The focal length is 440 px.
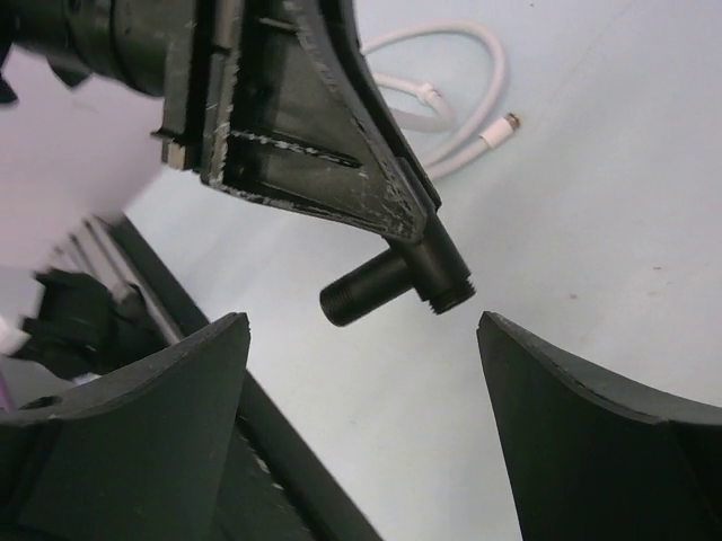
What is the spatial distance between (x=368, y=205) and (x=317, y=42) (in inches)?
2.31

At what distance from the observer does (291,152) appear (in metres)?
0.17

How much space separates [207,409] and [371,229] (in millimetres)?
90

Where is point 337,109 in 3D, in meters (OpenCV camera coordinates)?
(-0.010, -0.059, 0.159)

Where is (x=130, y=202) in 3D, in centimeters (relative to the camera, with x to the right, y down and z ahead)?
(-37.9, -11.5, 70.4)

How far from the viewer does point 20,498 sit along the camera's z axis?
0.06 metres

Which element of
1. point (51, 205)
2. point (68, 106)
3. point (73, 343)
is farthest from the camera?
point (51, 205)

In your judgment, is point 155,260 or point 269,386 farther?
point 155,260

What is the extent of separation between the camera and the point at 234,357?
0.13 m

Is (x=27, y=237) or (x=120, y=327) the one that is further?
(x=27, y=237)

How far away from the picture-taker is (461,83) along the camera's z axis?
0.52m

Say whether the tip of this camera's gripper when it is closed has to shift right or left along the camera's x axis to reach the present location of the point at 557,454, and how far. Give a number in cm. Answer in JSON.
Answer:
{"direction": "right", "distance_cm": 4.0}

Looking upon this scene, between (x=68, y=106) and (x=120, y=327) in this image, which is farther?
(x=68, y=106)

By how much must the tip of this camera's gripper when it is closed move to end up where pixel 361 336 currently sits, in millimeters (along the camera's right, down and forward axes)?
(-3, 43, 269)

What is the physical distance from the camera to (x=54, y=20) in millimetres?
177

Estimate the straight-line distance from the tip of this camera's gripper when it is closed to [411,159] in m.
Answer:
0.07

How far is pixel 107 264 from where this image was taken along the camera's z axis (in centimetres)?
60.9

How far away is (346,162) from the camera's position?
16.6cm

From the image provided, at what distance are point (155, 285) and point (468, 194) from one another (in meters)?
0.40

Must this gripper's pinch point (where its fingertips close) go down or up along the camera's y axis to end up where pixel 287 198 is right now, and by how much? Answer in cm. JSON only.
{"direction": "up", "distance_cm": 4.6}

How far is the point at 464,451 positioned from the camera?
34.1 cm

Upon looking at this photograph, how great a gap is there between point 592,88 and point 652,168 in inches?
4.61

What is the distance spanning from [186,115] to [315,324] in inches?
12.01

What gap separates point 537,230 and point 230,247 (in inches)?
13.76

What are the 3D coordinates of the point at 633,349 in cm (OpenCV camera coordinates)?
(20.1, 5.7, 32.8)

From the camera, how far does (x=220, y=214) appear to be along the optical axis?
0.57m

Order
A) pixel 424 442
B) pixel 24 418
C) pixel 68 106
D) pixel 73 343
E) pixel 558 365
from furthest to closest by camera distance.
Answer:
pixel 68 106
pixel 73 343
pixel 424 442
pixel 558 365
pixel 24 418
